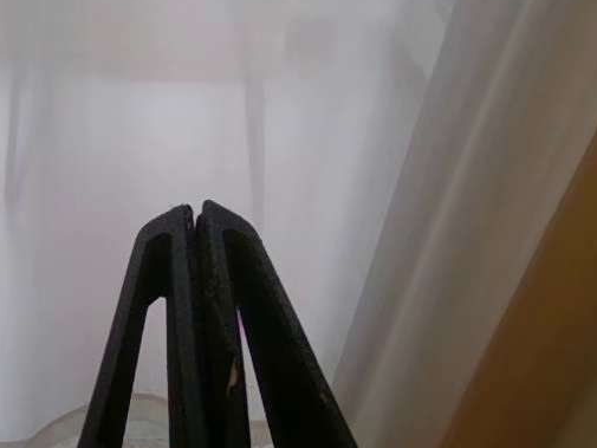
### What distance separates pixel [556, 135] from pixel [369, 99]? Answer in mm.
~183 mm

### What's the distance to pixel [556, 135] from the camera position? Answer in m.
~0.652 m

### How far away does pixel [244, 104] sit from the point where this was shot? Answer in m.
~0.733 m

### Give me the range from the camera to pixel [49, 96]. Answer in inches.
~25.8 in

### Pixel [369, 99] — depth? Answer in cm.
~76.8 cm

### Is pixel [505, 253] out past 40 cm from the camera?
Yes

